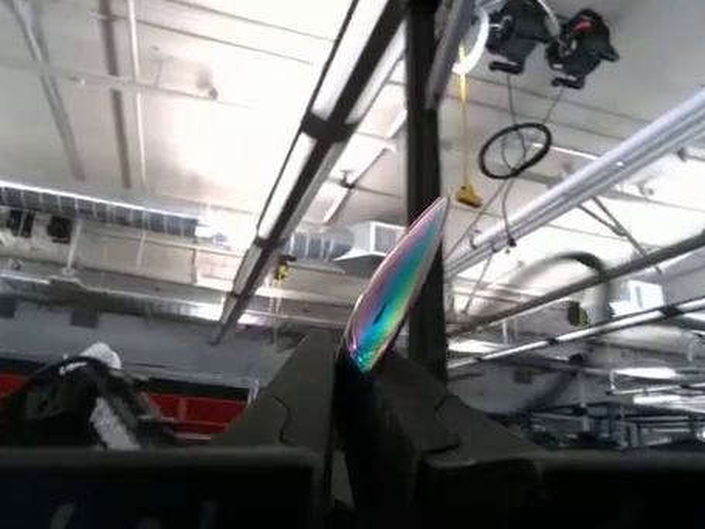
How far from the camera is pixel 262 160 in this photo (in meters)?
3.087

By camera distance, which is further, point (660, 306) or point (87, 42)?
point (660, 306)

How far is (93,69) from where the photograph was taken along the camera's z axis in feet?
8.203

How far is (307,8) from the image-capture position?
217.7cm

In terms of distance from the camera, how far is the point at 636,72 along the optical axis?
7.895ft

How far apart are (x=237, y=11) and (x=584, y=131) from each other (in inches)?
73.69

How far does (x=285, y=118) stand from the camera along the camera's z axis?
108.59 inches

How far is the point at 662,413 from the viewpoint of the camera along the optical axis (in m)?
4.778

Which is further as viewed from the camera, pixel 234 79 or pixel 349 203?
pixel 349 203

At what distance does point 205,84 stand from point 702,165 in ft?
8.975

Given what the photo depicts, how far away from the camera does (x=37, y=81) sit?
2.550 metres

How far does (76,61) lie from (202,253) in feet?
6.433

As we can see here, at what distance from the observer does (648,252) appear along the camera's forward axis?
3.581 m

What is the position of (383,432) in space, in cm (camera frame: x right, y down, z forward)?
(0.4, 2.5, 7.6)

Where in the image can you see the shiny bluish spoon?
(398, 281)

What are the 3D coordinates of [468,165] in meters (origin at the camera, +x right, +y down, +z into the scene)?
(0.673, -0.583, 3.045)

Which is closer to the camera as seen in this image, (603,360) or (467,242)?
(467,242)

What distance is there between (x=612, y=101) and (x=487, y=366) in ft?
9.777
